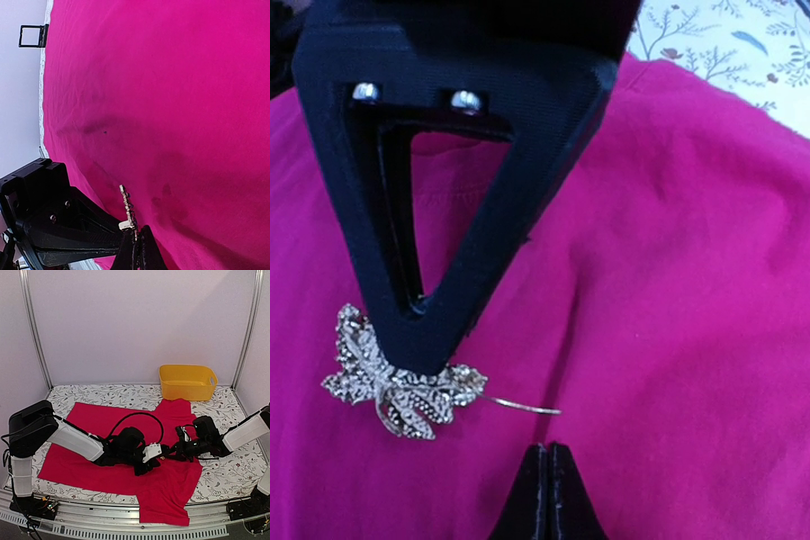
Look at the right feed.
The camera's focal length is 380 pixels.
Camera-to-red-pink fabric T-shirt located at [731, 282] range in m? No need to be exact. Leave out the unit.
0.11

Is the silvery flower-like brooch located at [398, 387] in excess of 0.053 m from the lens? True or false?
True.

Compared with the surface at [303, 199], is the surface at [528, 404] farther from the camera? True or false?
False.

Depth check: is the surface at [498, 496] in front of the surface at [544, 290] from the camera's point of view? True or false?
True.

Depth of the surface at [502, 293] from the viewer in m? No need to be exact. Leave out the unit.
0.12

Please compute the straight-line distance between the red-pink fabric T-shirt located at [731, 282] and the silvery flower-like brooch located at [398, 387]. Answer in m. No need to be exact. Leave out the unit.
0.10

